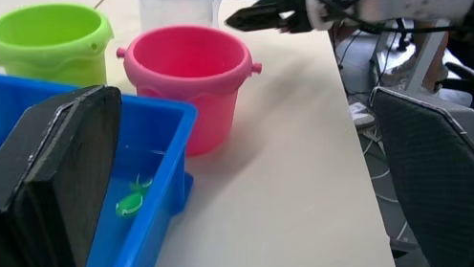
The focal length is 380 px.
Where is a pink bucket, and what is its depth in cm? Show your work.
Pixel: (198, 66)
Edges: (158, 29), (231, 118)
Size in the image = sqrt((231 - 158)^2 + (118 - 29)^2) = 115 px
Physical size ≈ 11.4 cm
Distance from the camera = focal length * physical size / size in the image = 380 * 11.4 / 115 = 37.7 cm
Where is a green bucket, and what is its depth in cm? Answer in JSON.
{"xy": [64, 59], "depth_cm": 33.2}
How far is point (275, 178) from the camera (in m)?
0.347
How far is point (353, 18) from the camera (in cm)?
41.9
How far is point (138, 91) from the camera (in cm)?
32.4
